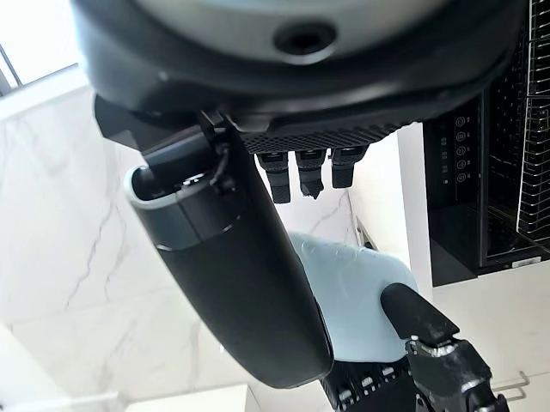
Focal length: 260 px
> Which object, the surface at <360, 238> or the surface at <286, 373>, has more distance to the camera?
surface at <360, 238>
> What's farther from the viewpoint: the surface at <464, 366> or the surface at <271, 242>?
surface at <464, 366>
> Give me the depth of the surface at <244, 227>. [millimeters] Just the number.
61
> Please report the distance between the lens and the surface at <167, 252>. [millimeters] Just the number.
61
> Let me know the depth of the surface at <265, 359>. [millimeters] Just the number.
76
